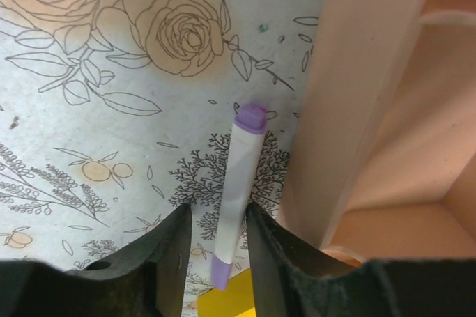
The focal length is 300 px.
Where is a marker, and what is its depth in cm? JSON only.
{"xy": [248, 130], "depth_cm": 11.3}
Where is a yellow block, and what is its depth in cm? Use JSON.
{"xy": [226, 306], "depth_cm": 19.0}
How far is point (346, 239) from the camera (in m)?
0.112
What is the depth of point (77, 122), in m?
0.111
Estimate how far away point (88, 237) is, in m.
0.154
